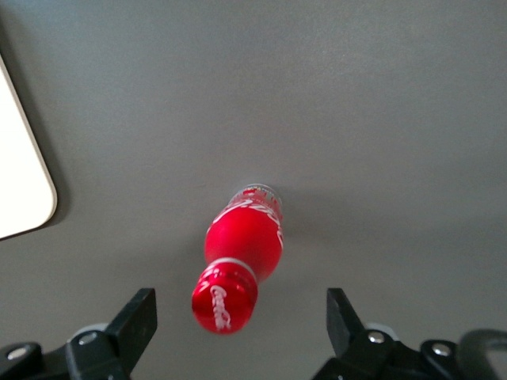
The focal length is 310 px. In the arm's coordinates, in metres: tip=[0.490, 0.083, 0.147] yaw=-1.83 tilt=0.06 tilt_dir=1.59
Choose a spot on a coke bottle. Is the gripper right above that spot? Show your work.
Coke bottle: at (242, 254)
Where the gripper would land: (237, 295)
Error right in the picture ~ 0.003 m
Error up in the picture ~ 0.021 m
Picture right, in the arm's axes = (cos(yaw), sin(yaw)) = (cos(-1.83), sin(-1.83)) = (-0.256, -0.967)
Picture up, in the arm's axes = (-sin(yaw), cos(yaw)) = (0.967, -0.256)
Move = error right * picture right + error up * picture up = 0.003 * (-0.256, -0.967) + 0.021 * (0.967, -0.256) = (0.020, -0.008) m
New position = tip + move = (0.490, 0.083) + (0.020, -0.008) = (0.510, 0.075) m
Distance to move = sqrt(0.020**2 + (-0.008)**2) = 0.022 m
Lined up (within 0.02 m)? 0.022 >= 0.02, so no
